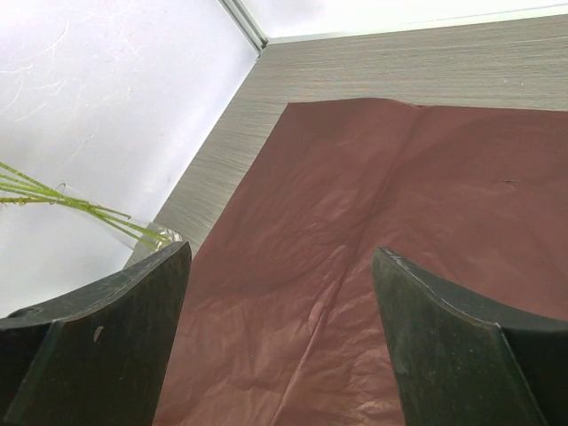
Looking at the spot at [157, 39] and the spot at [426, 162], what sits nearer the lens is the spot at [426, 162].
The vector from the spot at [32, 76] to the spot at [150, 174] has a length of 263 mm.
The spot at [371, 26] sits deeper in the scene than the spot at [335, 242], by 189 mm.
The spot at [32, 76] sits 576 mm from the camera.
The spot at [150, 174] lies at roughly 753 mm from the camera.
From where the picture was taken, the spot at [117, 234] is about 724 mm away.
